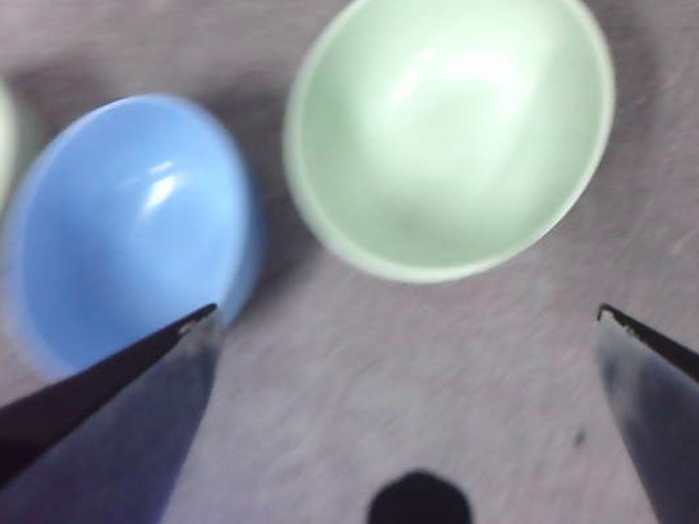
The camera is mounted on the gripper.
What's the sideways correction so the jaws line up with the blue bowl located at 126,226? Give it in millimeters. It comes to 159 millimeters to the left.
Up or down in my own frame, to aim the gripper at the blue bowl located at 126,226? The gripper should go down.
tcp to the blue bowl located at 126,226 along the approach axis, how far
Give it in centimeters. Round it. Estimated 20 centimeters.
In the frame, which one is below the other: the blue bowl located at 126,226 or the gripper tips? The gripper tips appear below the blue bowl located at 126,226 in the frame.
